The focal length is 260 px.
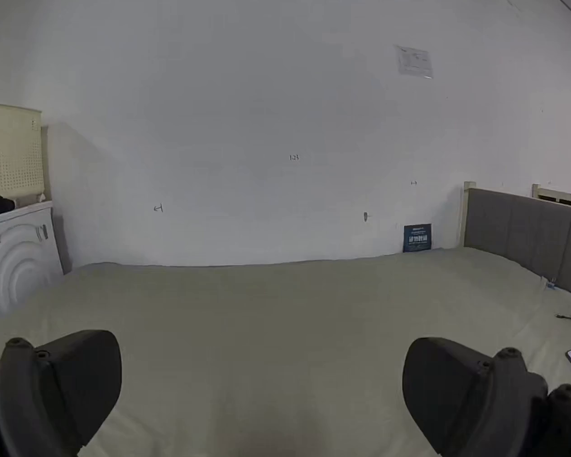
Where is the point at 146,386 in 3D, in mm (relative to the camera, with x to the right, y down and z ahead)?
(-273, 326, 407)

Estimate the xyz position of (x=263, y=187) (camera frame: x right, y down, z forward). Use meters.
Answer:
(-0.097, -0.182, 1.123)

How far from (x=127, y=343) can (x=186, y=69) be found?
1.122m

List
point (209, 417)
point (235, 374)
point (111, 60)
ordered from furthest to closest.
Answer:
point (111, 60), point (235, 374), point (209, 417)

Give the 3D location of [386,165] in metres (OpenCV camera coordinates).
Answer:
(0.485, -0.298, 1.151)

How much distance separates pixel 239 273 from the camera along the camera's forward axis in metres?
1.022

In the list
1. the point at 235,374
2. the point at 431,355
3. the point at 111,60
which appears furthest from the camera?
the point at 111,60

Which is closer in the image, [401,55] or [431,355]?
[431,355]

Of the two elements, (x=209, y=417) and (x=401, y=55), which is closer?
(x=209, y=417)

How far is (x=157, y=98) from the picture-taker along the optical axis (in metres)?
0.987

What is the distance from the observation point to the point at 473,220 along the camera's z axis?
1.102m

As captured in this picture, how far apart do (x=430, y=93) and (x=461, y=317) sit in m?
1.097

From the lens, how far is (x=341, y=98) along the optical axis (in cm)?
106.6

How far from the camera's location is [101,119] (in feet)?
3.191

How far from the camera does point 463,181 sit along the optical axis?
1.204 metres

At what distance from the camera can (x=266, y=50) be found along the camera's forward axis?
98.5 centimetres

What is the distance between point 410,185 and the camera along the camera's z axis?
1183 mm

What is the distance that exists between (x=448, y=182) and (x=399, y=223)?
0.372 m

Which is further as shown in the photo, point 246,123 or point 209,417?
point 246,123

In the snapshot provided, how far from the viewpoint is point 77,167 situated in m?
1.009

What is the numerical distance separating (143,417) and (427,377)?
0.489 m

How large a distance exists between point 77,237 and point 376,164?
1600mm

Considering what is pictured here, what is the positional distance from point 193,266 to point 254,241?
0.325 meters
